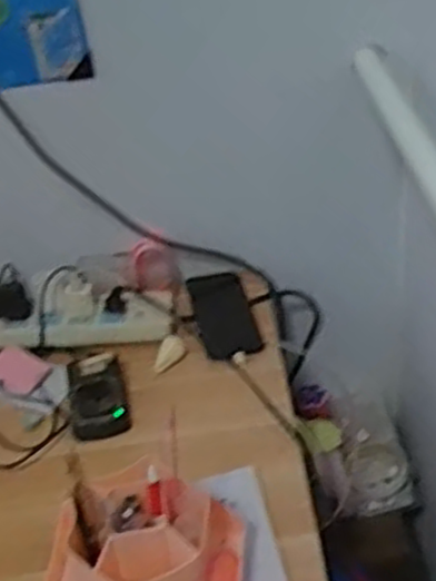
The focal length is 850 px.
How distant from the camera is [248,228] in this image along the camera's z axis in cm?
133.9

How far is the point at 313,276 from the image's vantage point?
4.321 ft

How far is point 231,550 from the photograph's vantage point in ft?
2.63

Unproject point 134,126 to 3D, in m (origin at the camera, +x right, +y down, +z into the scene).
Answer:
(-0.115, -0.224, 1.173)

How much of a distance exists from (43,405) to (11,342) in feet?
0.31

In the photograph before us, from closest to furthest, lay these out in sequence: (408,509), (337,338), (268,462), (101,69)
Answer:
1. (268,462)
2. (101,69)
3. (408,509)
4. (337,338)

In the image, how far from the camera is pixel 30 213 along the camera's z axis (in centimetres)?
133.5

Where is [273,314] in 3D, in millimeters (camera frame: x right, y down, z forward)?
(73, 32, 1131)

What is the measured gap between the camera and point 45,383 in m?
1.06

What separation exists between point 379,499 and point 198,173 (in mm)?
546

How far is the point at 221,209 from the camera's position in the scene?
132.8 centimetres

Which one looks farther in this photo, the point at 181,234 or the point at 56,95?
the point at 181,234

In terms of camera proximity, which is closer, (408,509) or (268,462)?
(268,462)

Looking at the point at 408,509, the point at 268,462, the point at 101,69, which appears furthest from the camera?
the point at 408,509

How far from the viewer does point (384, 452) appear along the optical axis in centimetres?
124.4

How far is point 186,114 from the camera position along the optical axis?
1.20 meters

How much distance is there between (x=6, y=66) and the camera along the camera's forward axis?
1.00 meters

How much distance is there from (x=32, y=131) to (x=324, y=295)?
19.60 inches

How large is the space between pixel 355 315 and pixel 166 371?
38.0 centimetres

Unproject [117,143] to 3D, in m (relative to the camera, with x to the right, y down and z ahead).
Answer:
(-0.142, -0.207, 1.211)

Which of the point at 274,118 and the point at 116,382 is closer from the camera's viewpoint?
the point at 116,382

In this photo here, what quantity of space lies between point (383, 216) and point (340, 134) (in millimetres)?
138

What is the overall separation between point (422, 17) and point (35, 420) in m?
0.78
